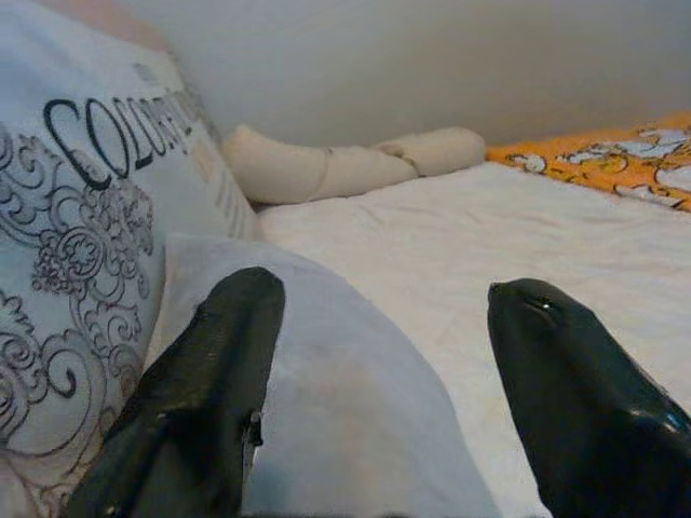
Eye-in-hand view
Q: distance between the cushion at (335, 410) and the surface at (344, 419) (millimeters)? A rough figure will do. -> about 6mm
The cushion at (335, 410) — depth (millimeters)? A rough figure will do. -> about 187mm
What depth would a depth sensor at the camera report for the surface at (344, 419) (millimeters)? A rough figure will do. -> about 184mm
